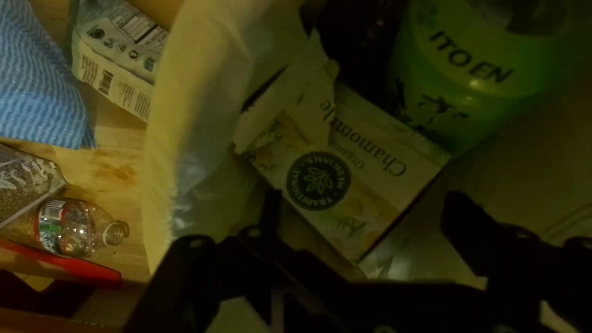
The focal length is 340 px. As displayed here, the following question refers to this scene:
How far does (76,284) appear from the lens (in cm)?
55.8

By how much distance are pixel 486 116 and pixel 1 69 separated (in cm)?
41.1

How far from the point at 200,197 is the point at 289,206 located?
52 mm

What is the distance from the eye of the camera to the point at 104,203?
44.2 centimetres

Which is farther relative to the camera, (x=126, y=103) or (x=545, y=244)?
(x=126, y=103)

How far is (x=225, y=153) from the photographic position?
12.9 cm

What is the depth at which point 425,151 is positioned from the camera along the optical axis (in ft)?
0.525

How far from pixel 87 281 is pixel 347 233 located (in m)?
0.553

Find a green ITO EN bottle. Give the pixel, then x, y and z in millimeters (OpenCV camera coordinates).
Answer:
[467, 88], at (58, -28, 117)

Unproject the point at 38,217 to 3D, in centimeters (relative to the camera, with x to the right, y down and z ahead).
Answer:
(-31.8, 6.1, 41.5)

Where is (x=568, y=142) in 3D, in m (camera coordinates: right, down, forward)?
(0.117, -0.011, 0.147)

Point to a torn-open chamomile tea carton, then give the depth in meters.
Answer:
(360, 148), 0.169 meters

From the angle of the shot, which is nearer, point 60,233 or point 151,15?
point 151,15

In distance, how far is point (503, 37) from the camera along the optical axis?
0.327 ft

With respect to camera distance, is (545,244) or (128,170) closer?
(545,244)

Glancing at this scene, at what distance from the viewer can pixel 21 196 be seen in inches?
14.59

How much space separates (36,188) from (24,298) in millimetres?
204

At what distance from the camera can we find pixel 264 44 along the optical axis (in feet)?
0.301

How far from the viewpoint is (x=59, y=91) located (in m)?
0.333
